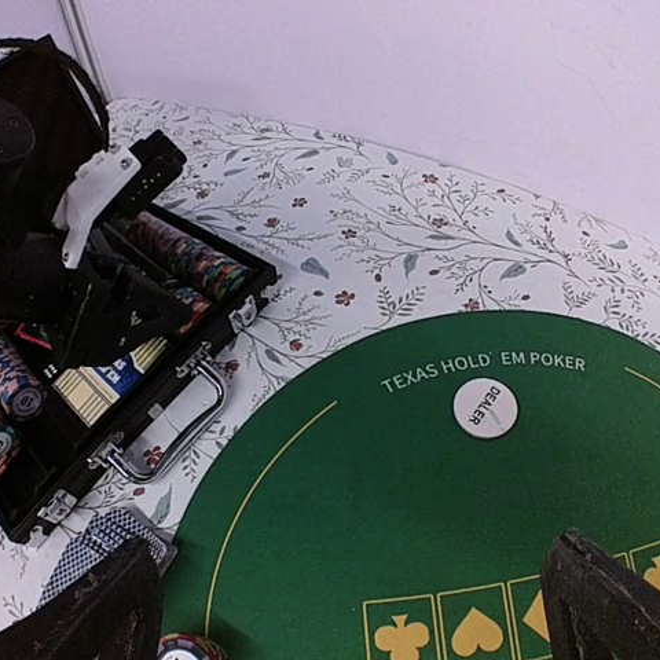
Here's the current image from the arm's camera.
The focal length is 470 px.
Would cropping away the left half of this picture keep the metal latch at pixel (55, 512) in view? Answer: no
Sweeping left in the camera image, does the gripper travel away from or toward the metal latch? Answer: toward
